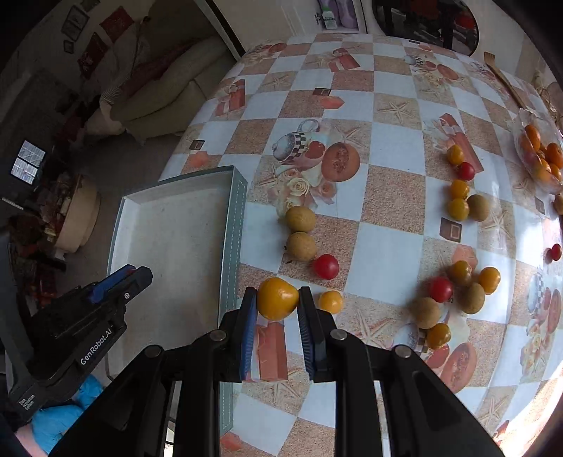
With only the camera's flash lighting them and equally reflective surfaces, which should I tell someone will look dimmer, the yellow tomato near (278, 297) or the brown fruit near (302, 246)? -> the brown fruit
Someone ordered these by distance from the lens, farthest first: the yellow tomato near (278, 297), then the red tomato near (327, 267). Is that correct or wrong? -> wrong
